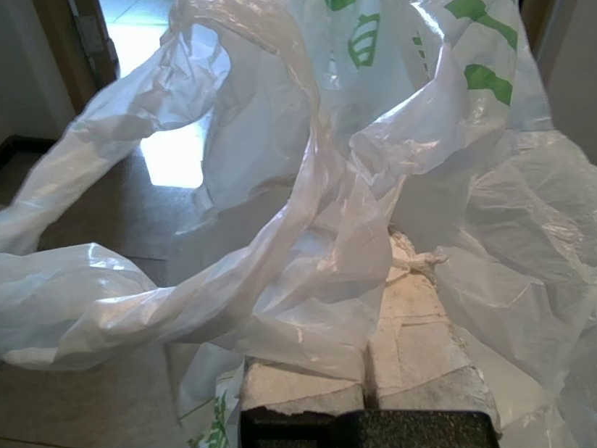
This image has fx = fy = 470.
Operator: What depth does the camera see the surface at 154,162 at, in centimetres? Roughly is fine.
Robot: It's roughly 130 centimetres from the lens.
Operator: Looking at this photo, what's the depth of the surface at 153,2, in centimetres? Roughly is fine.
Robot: The depth is 228 centimetres.
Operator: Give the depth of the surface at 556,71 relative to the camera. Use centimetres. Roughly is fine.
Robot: Roughly 101 centimetres from the viewpoint.
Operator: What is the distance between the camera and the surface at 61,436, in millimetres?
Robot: The camera is 769 millimetres from the surface at 61,436.
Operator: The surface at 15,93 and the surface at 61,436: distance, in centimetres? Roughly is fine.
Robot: It comes to 92 centimetres.
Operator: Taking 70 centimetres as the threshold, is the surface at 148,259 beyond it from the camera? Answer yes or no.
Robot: yes
